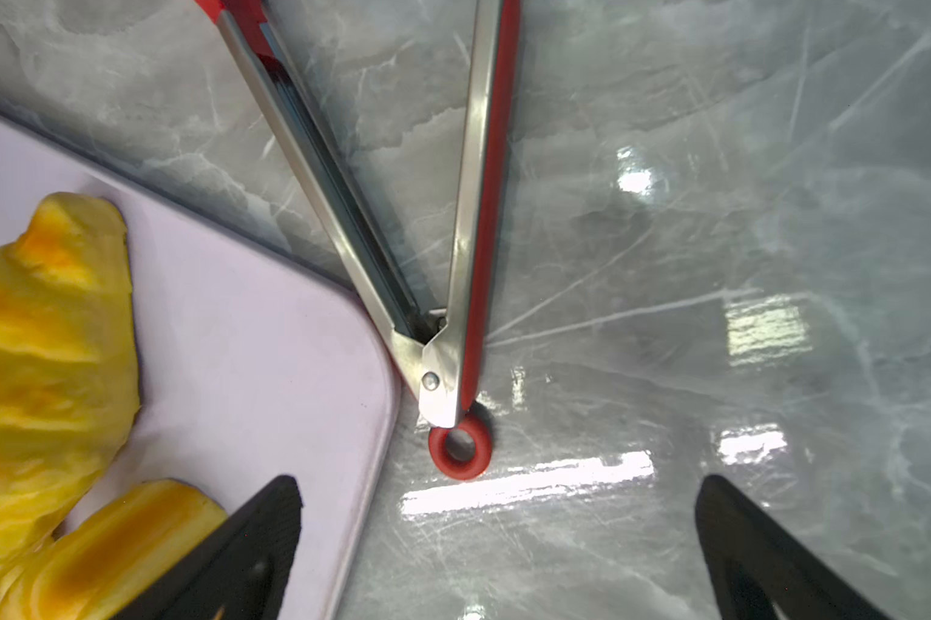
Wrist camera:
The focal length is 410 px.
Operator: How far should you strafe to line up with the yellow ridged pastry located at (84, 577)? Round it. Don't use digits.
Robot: fifteen centimetres to the left
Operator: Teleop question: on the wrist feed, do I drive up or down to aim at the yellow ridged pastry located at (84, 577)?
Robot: down
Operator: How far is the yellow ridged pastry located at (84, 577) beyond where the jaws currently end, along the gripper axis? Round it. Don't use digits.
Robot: two centimetres
